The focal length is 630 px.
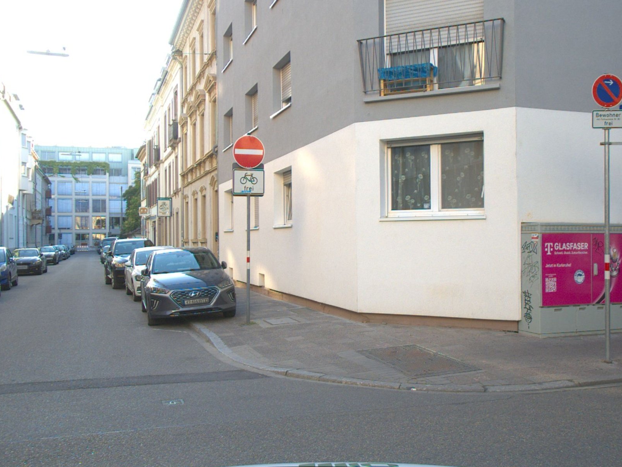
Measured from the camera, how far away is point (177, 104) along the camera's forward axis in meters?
35.7

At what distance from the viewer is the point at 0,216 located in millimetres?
51712

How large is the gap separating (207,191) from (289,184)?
36.6ft

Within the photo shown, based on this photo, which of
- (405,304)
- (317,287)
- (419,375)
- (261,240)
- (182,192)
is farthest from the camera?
(182,192)

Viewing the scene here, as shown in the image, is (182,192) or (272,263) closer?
(272,263)

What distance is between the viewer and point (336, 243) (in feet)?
39.8

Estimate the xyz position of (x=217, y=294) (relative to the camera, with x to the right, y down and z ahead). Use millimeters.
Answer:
(-1832, 1148, 12377)

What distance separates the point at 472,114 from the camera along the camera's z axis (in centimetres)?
1014

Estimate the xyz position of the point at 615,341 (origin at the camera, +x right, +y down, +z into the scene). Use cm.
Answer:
(454, 152, 931)

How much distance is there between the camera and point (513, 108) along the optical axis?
9842mm

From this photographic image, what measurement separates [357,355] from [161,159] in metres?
37.1

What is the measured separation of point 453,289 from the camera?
10.3m

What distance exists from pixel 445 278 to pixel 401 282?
0.75 meters

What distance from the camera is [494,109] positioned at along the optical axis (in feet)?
32.8

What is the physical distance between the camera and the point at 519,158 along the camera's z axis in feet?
32.2

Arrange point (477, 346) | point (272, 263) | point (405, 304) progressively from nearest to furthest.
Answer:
point (477, 346) → point (405, 304) → point (272, 263)

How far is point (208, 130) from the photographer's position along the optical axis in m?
26.1

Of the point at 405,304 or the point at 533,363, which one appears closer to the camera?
the point at 533,363

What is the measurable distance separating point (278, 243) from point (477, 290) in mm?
6857

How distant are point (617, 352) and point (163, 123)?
38549 mm

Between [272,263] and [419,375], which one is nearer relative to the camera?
[419,375]

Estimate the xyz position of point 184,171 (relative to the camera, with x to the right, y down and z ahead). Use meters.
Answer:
(-6.75, -3.14, 33.46)

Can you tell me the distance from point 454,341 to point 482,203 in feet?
7.81
